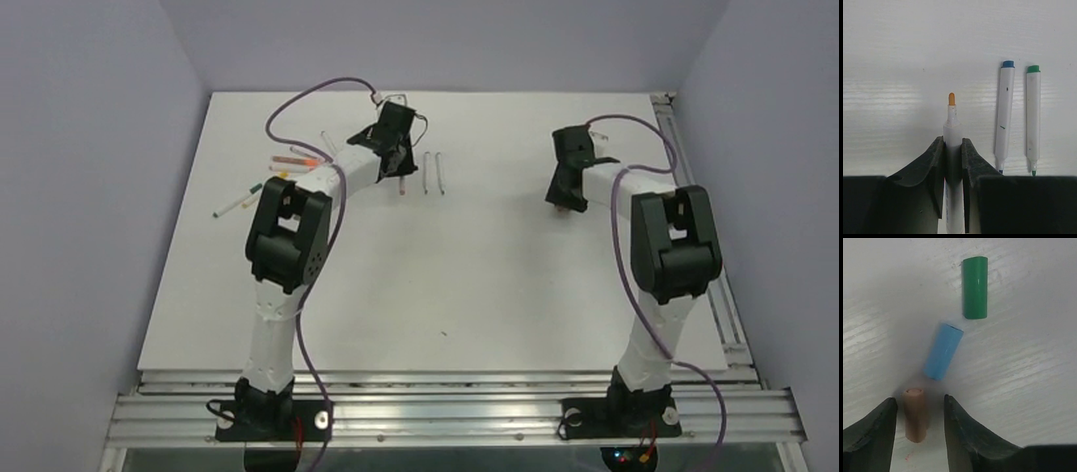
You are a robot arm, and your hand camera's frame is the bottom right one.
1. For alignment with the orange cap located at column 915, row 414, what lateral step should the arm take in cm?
0.2 centimetres to the left
